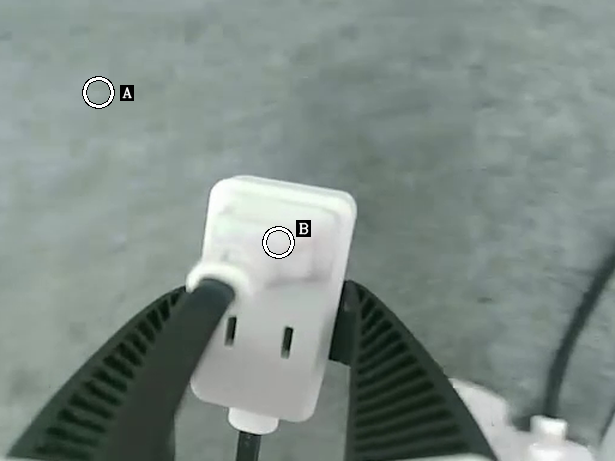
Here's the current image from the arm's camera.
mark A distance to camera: 19.4 centimetres
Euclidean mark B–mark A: 11.6 centimetres
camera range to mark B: 11.8 centimetres
